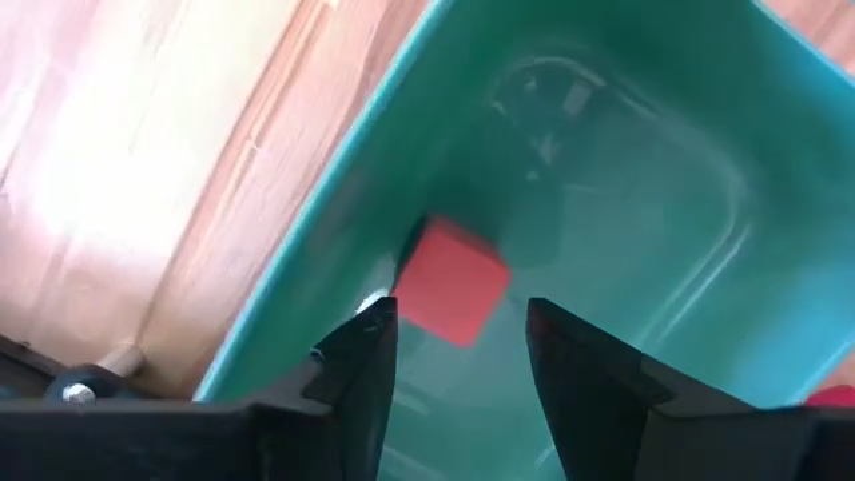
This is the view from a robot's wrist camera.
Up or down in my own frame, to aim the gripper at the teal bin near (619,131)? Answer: up
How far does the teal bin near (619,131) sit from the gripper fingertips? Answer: 9 cm
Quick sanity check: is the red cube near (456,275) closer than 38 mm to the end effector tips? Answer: yep
